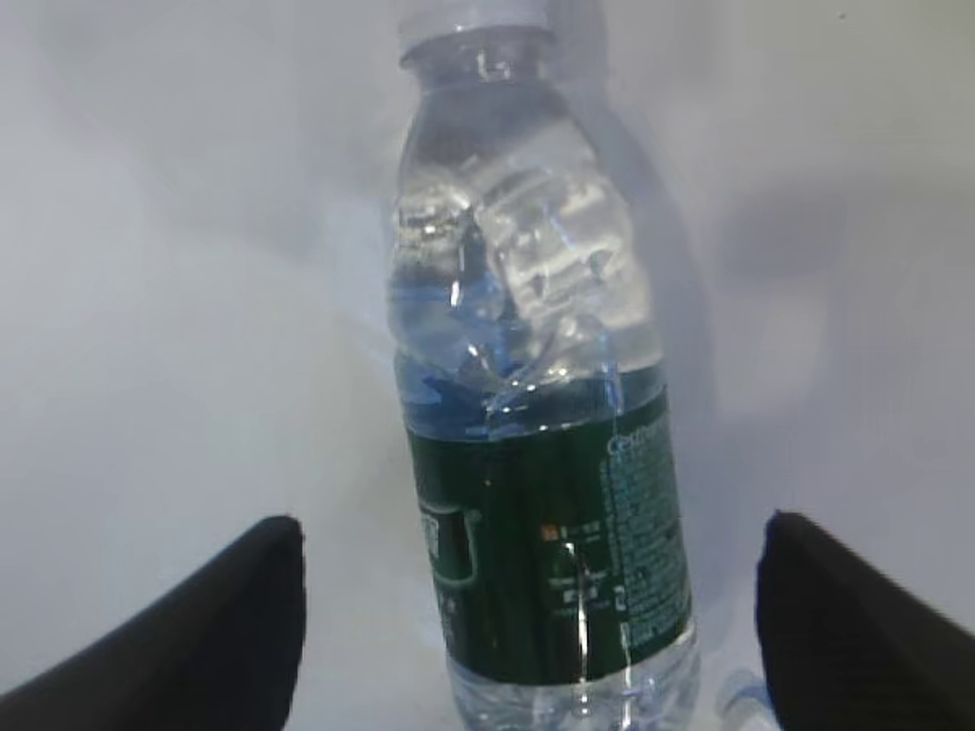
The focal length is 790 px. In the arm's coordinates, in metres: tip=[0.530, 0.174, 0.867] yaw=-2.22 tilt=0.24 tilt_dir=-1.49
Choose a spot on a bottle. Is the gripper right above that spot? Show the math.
Bottle: at (529, 372)
Going straight down, the gripper lands at: (495, 480)
Gap right in the image ≈ 0.007 m
Gap up in the image ≈ 0.022 m
Image right, in the arm's axes = (cos(yaw), sin(yaw)) = (cos(-2.22), sin(-2.22)) = (-0.605, -0.797)
Image up, in the arm's axes = (-sin(yaw), cos(yaw)) = (0.797, -0.605)
Move = gap right × image right + gap up × image up = 0.007 × (-0.605, -0.797) + 0.022 × (0.797, -0.605) = (0.013, -0.019) m
Goal = tip + move = (0.530, 0.174) + (0.013, -0.019) = (0.543, 0.155) m
Distance to move = √(0.013² + (-0.019)²) = 0.023 m
Lined up (within 0.02 m)? 0.023 ≥ 0.02, so no
